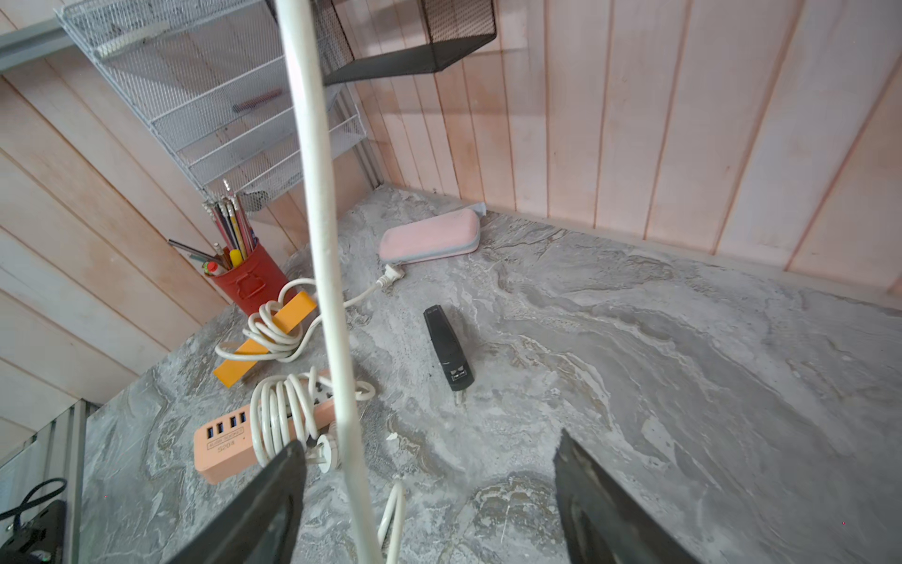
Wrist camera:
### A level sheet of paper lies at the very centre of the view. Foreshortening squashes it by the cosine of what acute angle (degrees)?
48

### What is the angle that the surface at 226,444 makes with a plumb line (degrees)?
72

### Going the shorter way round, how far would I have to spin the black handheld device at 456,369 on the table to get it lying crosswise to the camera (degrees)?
70

